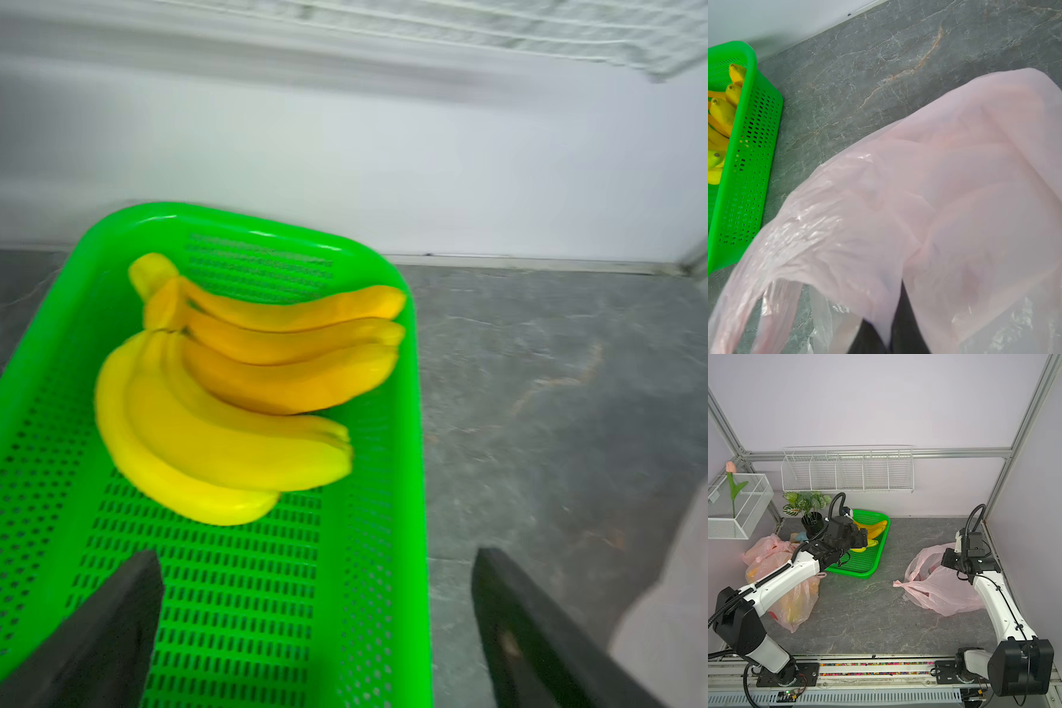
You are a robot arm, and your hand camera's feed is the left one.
### Teleop check — nudging the hand 20 cm forward, would it still be short of the green basket at (14, 489)?
no

### How far must the arm move sideways so the gripper is aligned with the green basket at (14, 489)? I need it in cm. Just the number. Use signs: + is right.
-18.1

